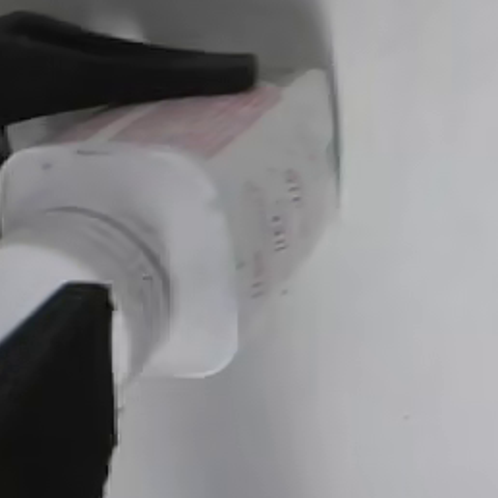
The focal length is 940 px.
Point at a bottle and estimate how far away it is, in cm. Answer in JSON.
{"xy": [188, 205], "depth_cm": 20.3}
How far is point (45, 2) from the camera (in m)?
0.304
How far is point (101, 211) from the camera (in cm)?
20.0
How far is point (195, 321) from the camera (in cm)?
20.8
